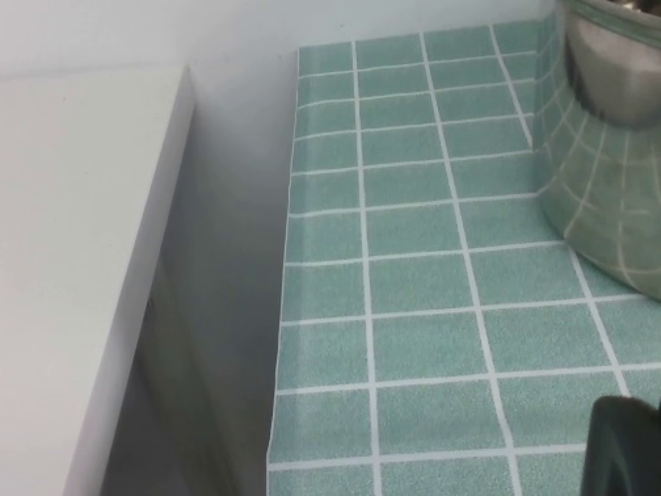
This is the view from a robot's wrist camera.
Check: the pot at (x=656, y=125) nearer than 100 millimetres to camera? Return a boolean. False
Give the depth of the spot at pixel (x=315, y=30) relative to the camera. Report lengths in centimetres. Roughly 57.6 centimetres from the viewpoint.
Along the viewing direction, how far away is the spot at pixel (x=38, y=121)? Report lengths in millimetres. It's about 551 millimetres away.
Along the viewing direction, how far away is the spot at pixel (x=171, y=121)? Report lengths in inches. 21.1 inches from the camera.
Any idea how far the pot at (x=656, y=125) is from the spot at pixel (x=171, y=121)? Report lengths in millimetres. It's about 336 millimetres.
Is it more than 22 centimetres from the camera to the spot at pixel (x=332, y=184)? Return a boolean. True
